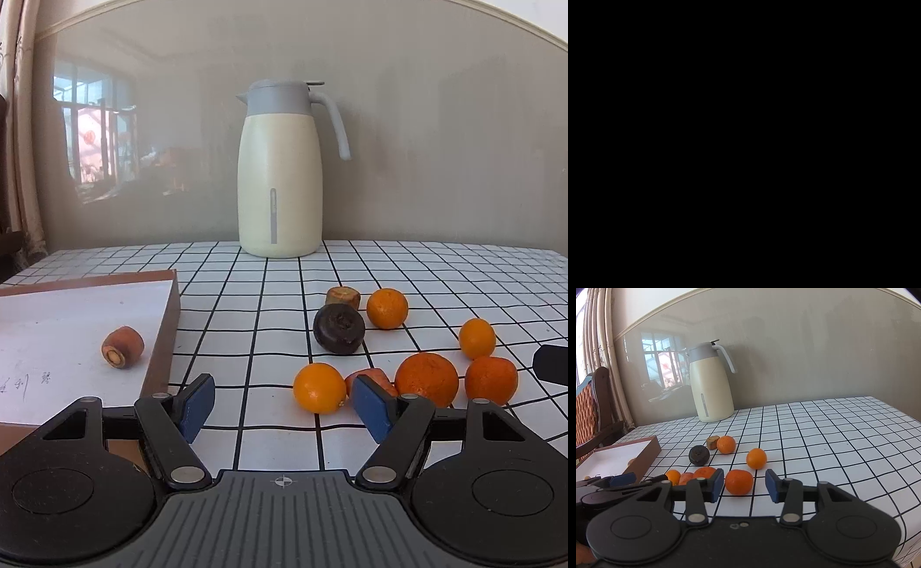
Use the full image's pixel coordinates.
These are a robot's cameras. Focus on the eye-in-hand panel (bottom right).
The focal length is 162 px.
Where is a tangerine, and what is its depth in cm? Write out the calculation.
Location: (739, 482)
Opposite edges: (737, 495), (740, 469)
Size in pixels = √((740 − 737)² + (495 − 469)²) = 26 px
Actual size ≈ 3.6 cm
Distance from the camera = focal length × actual size / size in pixels = 162 × 3.6 / 26 = 22.4 cm
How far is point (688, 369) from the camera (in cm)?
61.5
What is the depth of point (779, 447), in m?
0.32
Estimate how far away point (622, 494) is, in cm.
11.4
